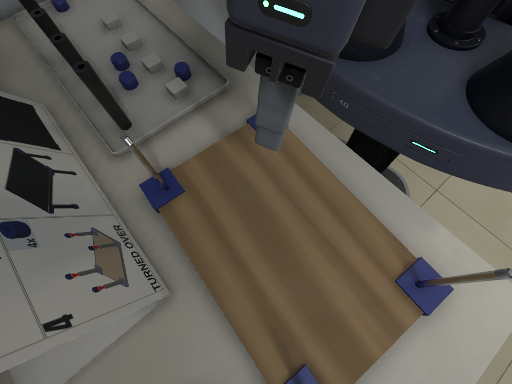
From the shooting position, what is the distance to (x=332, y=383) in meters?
0.282

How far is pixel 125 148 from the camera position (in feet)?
1.361

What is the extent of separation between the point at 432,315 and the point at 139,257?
38.5 cm

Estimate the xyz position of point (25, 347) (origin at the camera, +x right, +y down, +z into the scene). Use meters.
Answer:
(-0.176, 0.119, 0.195)

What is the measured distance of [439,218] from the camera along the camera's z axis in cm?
121.8

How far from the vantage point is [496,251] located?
115.2cm

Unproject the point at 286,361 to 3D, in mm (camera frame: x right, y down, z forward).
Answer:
(35, 193, 291)

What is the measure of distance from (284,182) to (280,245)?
0.310ft

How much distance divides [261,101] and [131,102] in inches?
15.86

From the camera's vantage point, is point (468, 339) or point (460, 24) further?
point (460, 24)

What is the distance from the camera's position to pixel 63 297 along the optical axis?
240mm

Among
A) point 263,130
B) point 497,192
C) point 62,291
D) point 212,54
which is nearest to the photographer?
point 263,130

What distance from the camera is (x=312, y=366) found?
0.947 feet

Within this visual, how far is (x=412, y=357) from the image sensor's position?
30.4 centimetres

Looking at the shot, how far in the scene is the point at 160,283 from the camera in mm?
333

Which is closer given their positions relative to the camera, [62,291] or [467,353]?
[62,291]

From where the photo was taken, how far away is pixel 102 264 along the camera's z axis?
0.970 ft

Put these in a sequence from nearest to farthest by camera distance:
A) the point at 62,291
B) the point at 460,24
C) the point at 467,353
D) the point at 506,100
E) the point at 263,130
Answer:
the point at 263,130 → the point at 62,291 → the point at 467,353 → the point at 506,100 → the point at 460,24

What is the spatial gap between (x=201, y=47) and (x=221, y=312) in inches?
19.62

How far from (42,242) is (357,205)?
382 mm

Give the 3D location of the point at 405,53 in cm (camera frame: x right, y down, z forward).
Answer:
(24.1, -22.3, 41.1)

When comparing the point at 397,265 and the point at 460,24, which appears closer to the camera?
the point at 397,265

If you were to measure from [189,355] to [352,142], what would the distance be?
822mm
